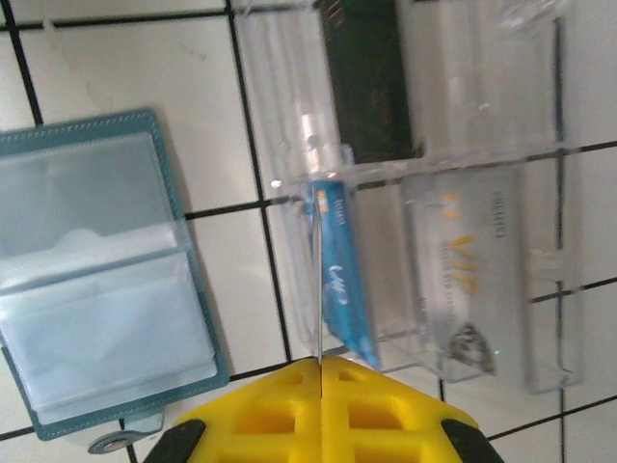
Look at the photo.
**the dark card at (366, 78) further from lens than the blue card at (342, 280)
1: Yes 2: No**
2

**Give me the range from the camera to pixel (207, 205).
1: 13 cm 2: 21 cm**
2

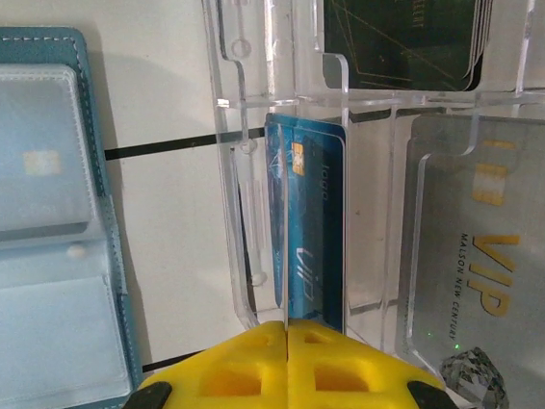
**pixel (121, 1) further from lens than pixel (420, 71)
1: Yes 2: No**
1

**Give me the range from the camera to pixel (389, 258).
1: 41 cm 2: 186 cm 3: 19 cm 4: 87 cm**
3

